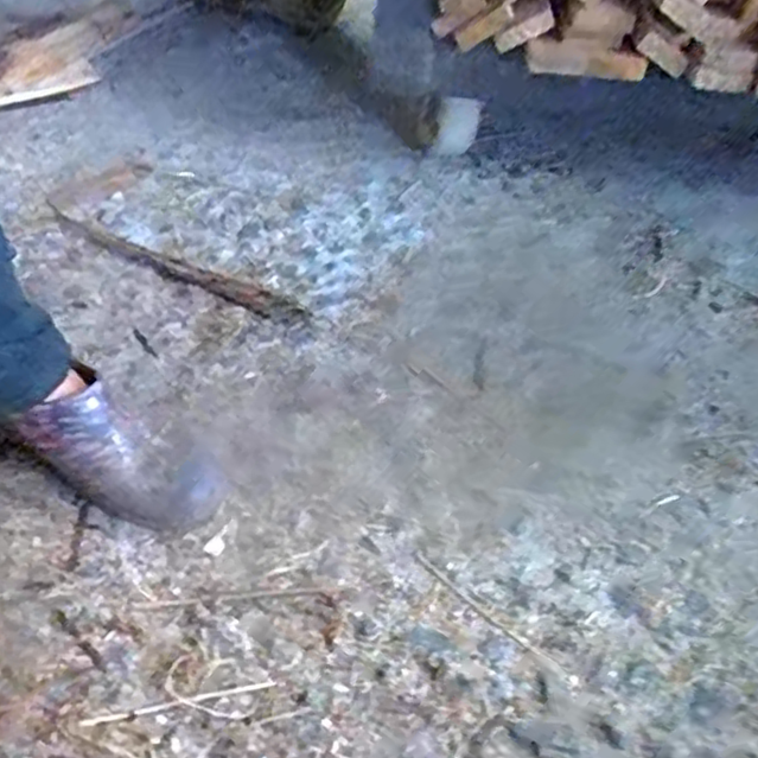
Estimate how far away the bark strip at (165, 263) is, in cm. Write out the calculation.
Endpoints: (56, 219), (304, 318)
Physical span: about 25.6 cm
Apparent span = sqrt((304 - 56)^2 + (318 - 219)^2) = 267 px
Focal length: about 800 px
Distance from the camera = focal length * physical span / apparent span = 800 * 25.6 / 267 = 76.7 cm
